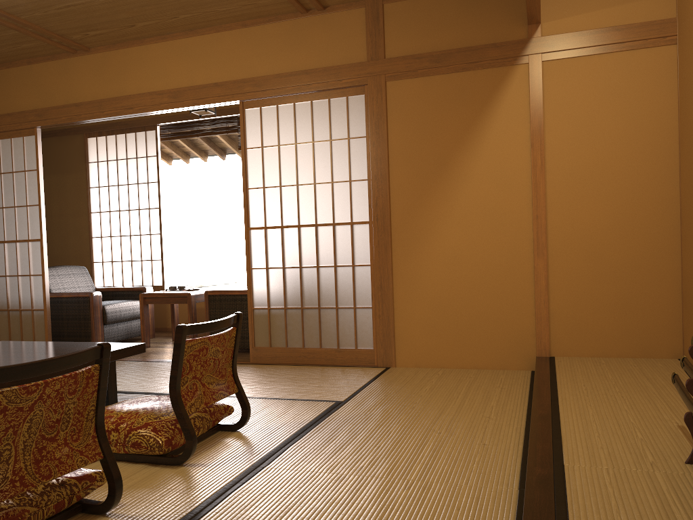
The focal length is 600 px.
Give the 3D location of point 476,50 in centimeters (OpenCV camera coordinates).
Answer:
(83, -142, 384)

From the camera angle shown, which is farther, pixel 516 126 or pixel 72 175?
pixel 72 175

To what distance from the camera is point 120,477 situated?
1.87 metres

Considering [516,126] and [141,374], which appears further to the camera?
[141,374]

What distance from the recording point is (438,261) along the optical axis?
3987 mm

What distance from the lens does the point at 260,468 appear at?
2245 mm

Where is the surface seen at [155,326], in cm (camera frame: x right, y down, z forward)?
(-213, 60, 670)

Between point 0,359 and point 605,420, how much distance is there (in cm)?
269

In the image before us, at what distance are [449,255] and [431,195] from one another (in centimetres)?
42

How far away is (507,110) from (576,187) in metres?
0.65

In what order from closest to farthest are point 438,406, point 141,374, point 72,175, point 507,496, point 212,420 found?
point 507,496
point 212,420
point 438,406
point 141,374
point 72,175

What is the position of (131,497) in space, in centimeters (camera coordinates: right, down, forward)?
(-72, 76, 201)

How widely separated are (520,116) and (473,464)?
2.39m

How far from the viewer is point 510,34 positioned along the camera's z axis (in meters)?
3.78

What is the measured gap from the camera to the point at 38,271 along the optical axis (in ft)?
26.4

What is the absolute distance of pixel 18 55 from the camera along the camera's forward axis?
4885mm

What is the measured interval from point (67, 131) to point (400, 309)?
4.97 metres

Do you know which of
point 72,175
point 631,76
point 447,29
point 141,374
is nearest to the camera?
point 631,76

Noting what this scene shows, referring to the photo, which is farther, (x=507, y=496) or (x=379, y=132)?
(x=379, y=132)

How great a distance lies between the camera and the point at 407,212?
159 inches

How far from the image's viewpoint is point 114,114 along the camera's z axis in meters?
4.74

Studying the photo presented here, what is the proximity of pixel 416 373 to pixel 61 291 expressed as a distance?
373 centimetres

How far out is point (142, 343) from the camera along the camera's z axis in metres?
3.17
